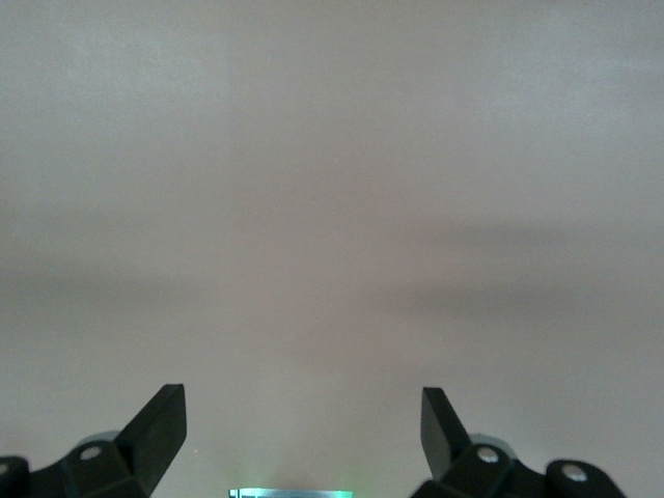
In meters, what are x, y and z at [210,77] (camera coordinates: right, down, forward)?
(-0.142, -0.198, 0.455)

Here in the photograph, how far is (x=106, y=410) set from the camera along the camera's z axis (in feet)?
1.882

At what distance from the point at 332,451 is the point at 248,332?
0.227 metres

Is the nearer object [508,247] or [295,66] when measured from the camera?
[295,66]

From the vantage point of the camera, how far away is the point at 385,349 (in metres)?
0.549

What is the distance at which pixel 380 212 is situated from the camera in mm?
499

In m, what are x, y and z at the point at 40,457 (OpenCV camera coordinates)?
(-0.439, 0.309, 0.596)

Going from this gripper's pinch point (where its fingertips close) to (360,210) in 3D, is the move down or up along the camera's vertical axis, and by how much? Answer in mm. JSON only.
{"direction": "up", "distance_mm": 110}

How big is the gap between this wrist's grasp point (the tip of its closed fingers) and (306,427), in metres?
0.466

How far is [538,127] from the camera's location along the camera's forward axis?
1.549 feet

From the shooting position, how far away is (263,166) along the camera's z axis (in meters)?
0.483

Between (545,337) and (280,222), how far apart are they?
15.35 inches

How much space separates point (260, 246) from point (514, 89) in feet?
1.162

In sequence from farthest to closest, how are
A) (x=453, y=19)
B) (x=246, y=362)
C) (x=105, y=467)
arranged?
(x=246, y=362)
(x=453, y=19)
(x=105, y=467)

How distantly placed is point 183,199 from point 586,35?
0.504 metres

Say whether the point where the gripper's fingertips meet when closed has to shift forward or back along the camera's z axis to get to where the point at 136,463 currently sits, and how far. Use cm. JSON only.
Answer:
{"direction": "back", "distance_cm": 5.0}

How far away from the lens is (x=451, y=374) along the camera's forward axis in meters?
0.560

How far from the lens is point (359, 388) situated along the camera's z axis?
56.6cm

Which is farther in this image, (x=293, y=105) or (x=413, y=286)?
(x=413, y=286)

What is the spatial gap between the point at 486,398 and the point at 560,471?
1.723 feet

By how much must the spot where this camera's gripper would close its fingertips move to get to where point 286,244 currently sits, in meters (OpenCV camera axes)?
(-0.050, -0.068, 0.345)

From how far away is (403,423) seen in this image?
1.912 ft

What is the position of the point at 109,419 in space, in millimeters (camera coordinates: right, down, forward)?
(-327, 246, 578)

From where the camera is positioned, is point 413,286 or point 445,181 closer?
point 445,181

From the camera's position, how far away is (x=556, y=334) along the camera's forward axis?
1.788 feet

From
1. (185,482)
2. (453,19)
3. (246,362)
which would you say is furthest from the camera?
(185,482)

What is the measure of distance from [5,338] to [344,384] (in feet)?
1.537
